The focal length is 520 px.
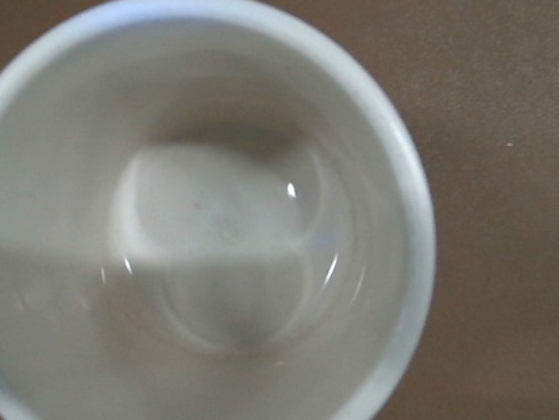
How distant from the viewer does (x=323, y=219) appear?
0.556 ft

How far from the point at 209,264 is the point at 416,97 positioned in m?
0.086

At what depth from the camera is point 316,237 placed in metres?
0.171

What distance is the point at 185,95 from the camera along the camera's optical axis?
0.149m

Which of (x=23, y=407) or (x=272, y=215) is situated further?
(x=272, y=215)

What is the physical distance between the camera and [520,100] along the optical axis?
0.564ft

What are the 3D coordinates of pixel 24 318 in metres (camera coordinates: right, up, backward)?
(-0.058, -0.024, -0.113)

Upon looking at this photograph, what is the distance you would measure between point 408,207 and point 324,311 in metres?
0.075

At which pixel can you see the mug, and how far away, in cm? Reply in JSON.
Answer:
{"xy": [188, 234], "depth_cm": 17.3}

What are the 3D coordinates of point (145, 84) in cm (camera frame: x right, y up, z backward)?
(-3.4, 3.2, -13.2)

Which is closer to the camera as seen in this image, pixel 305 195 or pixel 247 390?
pixel 247 390

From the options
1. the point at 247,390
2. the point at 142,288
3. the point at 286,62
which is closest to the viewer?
the point at 286,62

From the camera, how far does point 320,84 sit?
12.1cm

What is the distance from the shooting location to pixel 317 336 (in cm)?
16.1

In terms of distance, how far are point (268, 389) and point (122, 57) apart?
9.2 centimetres

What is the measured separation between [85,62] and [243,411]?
0.290 feet

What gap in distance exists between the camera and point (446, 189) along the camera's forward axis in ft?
0.572

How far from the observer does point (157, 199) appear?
0.172 metres
